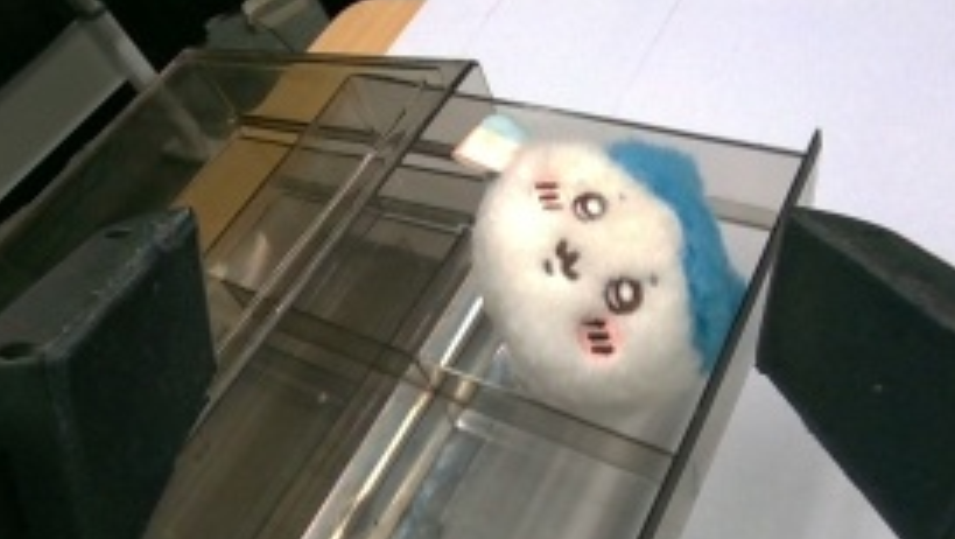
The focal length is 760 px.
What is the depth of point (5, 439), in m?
0.071
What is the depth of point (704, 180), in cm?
17.4
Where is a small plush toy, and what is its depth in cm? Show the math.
Position in the image: (613, 288)
Opposite edges: (595, 415), (619, 143)
Span in the image = √((619 - 595)² + (415 - 143)²) = 273 px
Real span ≈ 6.1 cm
Depth = focal length · real span / span in the image = 760 · 6.1 / 273 = 17.0 cm
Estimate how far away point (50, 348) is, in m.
0.070
